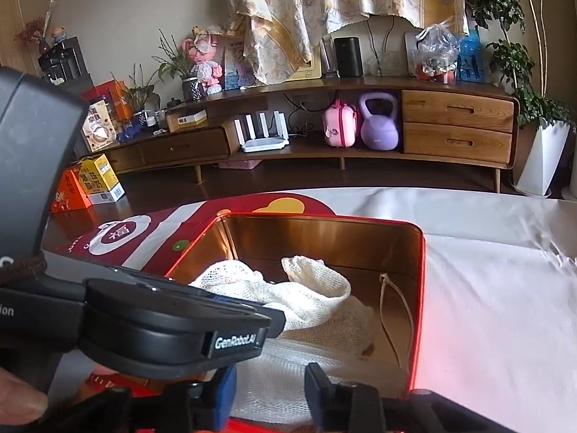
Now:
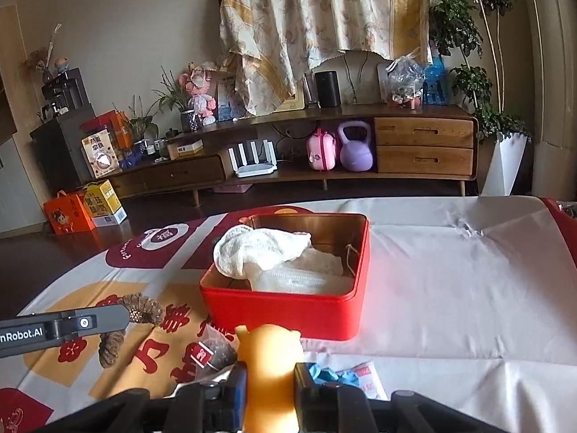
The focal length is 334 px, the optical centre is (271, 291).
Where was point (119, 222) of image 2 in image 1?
[116, 199]
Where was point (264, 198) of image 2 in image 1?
[274, 177]
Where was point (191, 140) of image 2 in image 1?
[193, 110]
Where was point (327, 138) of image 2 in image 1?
[346, 111]
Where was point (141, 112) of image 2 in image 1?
[142, 81]
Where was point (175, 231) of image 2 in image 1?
[133, 226]
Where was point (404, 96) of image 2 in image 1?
[436, 68]
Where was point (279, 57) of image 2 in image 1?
[294, 20]
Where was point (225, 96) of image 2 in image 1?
[233, 63]
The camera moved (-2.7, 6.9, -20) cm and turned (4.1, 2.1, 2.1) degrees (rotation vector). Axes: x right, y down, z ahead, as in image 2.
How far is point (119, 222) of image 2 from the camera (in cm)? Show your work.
Match in image 1: (116, 199)
Lens distortion: too large to triangulate
Depth by eye ~ 209.7 cm
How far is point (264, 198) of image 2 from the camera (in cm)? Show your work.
Match in image 1: (274, 177)
Lens distortion: small
Corrected for the turn = (274, 177) rotated by (-4.1, -2.1, -2.1) degrees = (258, 203)
Disparity in x = 258 - 264 = -6 px, too small to triangulate
Depth by eye ~ 190.0 cm
